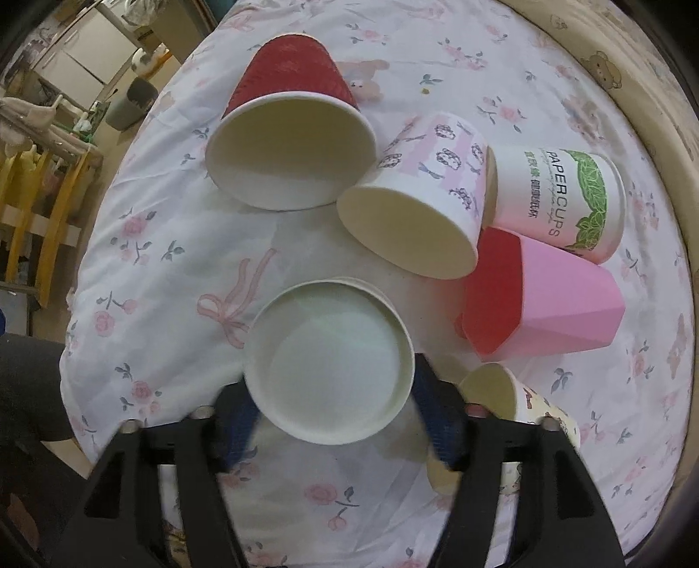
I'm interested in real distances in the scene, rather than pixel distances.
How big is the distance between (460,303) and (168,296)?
193 millimetres

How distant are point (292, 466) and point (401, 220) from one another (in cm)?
15.7

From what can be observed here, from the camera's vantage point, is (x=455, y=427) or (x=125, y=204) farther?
(x=125, y=204)

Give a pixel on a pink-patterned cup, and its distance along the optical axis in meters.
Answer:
[419,201], 0.093 meters

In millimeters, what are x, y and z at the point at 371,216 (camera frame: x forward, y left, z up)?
(119, -15, 34)

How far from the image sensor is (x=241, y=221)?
166mm

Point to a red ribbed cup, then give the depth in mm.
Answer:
(288, 131), 104 mm

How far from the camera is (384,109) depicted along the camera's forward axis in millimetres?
167

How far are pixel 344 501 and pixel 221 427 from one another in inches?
4.90

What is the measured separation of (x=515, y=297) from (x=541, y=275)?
0.65 inches

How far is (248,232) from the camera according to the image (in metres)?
0.165

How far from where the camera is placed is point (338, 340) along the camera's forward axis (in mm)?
79

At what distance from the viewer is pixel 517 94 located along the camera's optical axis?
15.9cm

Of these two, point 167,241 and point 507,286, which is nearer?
point 507,286

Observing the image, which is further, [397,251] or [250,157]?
[397,251]

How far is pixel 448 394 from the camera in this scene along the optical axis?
0.081 m

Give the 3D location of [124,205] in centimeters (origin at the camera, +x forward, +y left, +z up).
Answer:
(16.5, 18.1, 7.2)

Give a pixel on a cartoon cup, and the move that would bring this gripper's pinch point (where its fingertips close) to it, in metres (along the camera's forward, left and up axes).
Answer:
(524, 402), offset (-0.043, -0.077, -0.010)

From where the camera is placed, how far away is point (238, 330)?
6.24 inches

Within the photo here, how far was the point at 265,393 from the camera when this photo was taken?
3.09 inches

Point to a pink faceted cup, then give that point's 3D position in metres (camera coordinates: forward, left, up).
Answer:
[546, 301], at (0.086, -0.085, -0.004)
